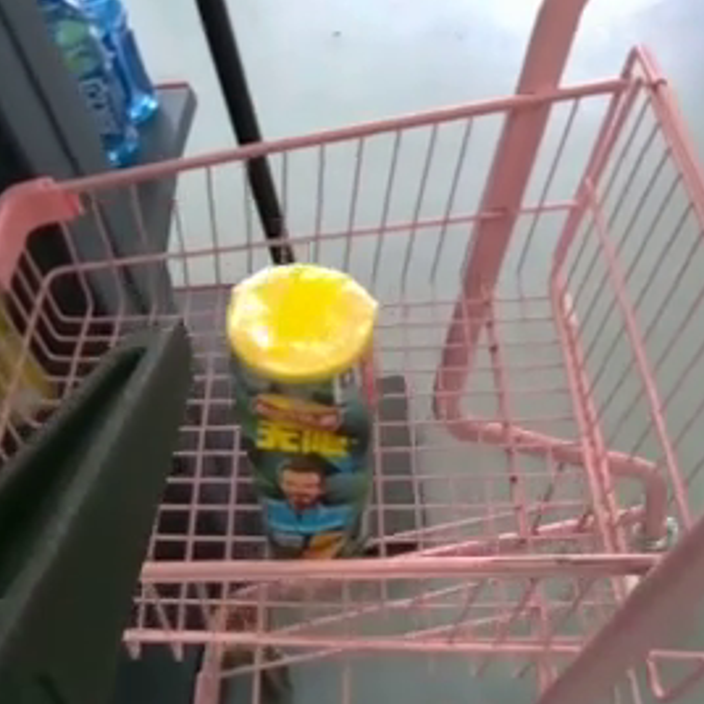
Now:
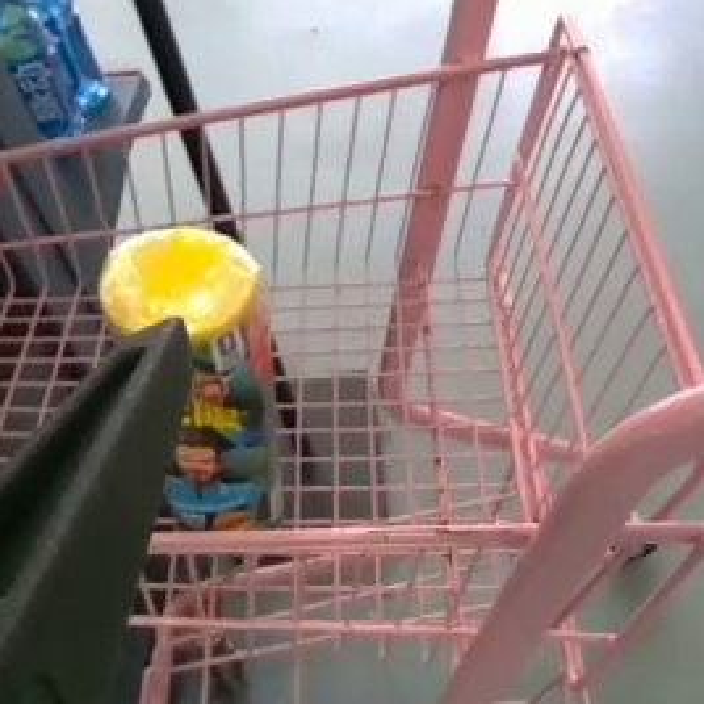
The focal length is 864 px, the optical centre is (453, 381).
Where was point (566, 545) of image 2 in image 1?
[688, 577]
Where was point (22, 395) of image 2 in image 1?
hidden
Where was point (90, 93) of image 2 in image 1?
[141, 106]
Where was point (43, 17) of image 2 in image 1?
[100, 32]
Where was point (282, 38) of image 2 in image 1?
[305, 40]
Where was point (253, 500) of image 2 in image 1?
[349, 521]
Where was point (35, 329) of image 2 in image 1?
[104, 344]
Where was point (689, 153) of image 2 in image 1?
out of view
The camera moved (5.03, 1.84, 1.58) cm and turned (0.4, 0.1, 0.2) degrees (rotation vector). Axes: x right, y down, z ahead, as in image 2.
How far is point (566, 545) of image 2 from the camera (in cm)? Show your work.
Match in image 1: (688, 577)
Lens distortion: small
Corrected for the turn = (688, 577) rotated by (-0.4, -0.1, -0.2) degrees = (687, 582)
Shift in x = 687 - 566 = 121 px
Pixels from centre = 687 - 453 = 234 px
Depth = (focal length × move right - pixels from centre × move ahead) / shift = (864 × 5.03 - 234 × 1.58) / 121 = (4345.92 - 369.72) / 121 = 3976.2 / 121 = 32.9 cm
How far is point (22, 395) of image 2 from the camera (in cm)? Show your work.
Match in image 1: hidden, so can't triangulate
Depth by eye ≈ 71.4 cm
